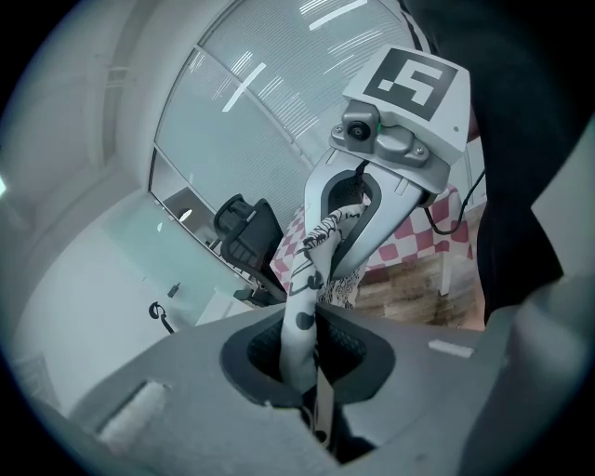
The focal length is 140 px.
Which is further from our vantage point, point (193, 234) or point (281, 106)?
point (193, 234)

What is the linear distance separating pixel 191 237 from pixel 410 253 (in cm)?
255.7

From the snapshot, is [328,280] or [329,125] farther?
[329,125]

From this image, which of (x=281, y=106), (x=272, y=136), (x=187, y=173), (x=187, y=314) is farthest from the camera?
(x=187, y=314)

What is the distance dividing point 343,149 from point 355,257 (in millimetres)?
96

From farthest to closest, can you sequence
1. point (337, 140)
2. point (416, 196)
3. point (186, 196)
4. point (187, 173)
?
1. point (186, 196)
2. point (187, 173)
3. point (337, 140)
4. point (416, 196)

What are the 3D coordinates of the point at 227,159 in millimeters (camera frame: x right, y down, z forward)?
(-605, -630, 1017)

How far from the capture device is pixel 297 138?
83.6 centimetres

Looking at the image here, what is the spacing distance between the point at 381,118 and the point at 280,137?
98.0 cm

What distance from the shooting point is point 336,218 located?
4.26 inches

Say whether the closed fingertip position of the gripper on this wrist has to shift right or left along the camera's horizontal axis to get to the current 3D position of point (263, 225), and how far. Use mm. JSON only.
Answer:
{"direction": "left", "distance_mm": 253}

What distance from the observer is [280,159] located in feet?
3.102

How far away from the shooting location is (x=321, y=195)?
12.2cm

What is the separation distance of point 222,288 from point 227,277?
206 mm

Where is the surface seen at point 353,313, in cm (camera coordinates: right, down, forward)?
(3.6, 5.3, 8.2)

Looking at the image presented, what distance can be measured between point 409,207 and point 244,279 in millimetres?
2658

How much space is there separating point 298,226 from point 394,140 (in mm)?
760

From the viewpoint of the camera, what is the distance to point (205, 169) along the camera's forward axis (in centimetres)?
111.1

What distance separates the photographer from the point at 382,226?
0.098 meters

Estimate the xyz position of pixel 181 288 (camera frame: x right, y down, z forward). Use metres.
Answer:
(-1.618, 0.752, 1.518)

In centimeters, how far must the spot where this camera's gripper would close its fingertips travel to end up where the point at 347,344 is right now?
5.4

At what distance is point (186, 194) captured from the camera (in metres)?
2.304

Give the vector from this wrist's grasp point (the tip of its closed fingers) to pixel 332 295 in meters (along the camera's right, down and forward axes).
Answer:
(0.022, 0.002, 0.010)

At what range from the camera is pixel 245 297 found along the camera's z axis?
0.891 metres

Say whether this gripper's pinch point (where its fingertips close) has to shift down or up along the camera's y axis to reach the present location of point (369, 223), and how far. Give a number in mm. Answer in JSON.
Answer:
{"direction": "up", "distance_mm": 62}

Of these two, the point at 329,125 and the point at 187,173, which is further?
the point at 187,173

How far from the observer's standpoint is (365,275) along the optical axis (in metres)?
1.145
